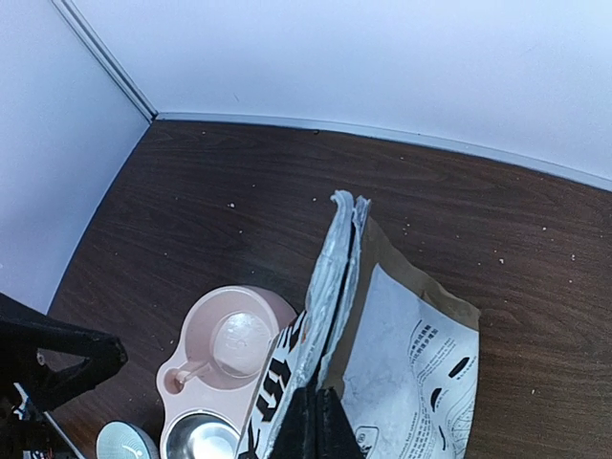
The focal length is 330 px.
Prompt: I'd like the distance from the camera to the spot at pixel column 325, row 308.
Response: Around 9.5 cm.

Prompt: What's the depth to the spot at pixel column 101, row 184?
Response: Somewhere near 68.0 cm.

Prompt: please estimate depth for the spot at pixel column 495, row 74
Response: Estimated at 34.5 cm.

